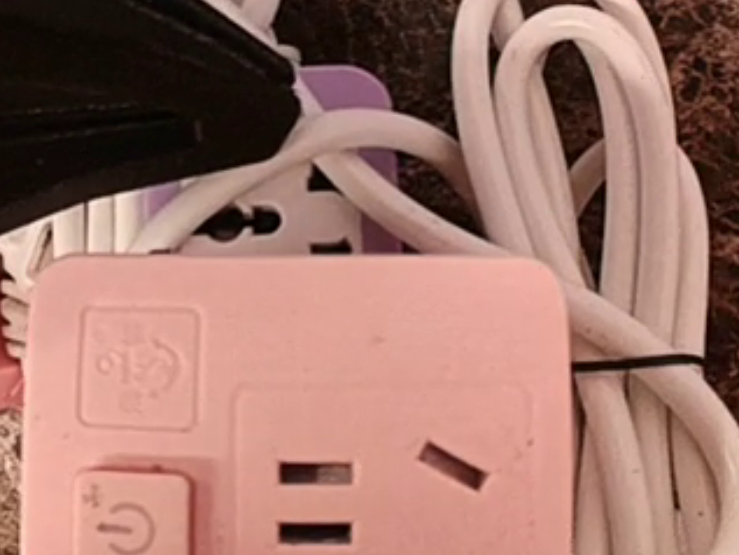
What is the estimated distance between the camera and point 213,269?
0.082 meters

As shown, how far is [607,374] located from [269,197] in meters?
0.067

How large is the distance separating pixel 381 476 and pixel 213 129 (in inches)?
2.53

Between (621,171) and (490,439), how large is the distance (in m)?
0.073

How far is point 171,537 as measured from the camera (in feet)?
0.249

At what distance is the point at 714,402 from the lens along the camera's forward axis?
0.122 meters

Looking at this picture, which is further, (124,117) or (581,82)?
(581,82)

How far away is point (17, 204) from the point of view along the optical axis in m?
0.116

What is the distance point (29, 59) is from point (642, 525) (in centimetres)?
11.5

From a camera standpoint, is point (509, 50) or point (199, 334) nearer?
point (199, 334)

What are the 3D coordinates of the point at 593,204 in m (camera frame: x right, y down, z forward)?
(0.046, -0.014, 0.158)

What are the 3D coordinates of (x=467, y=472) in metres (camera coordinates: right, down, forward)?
(0.010, 0.020, 0.080)

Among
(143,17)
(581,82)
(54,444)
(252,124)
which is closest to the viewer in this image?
(54,444)

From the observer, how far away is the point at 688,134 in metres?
0.160

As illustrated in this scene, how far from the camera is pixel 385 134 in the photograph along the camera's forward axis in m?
0.142

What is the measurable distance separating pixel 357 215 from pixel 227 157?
0.096 ft

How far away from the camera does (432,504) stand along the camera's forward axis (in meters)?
0.079

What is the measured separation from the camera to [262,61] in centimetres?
12.2

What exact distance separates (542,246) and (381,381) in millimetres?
64

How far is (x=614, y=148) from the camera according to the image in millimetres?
138

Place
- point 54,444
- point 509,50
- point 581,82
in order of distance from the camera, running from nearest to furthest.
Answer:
point 54,444 → point 509,50 → point 581,82

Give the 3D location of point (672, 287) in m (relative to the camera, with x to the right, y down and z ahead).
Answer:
(0.051, 0.002, 0.130)

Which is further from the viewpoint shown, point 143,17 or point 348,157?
point 348,157
